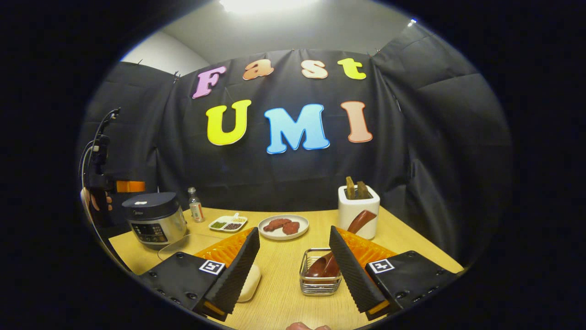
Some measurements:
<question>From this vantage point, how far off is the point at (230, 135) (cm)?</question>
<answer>77.3</answer>
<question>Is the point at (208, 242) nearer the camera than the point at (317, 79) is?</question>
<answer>Yes.</answer>
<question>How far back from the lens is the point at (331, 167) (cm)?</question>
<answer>78.7</answer>
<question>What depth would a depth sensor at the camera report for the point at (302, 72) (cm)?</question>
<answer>81.6</answer>
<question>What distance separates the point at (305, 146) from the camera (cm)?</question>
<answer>78.8</answer>
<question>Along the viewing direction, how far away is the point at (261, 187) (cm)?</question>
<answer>78.9</answer>
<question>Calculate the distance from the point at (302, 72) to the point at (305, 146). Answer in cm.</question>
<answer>61.9</answer>
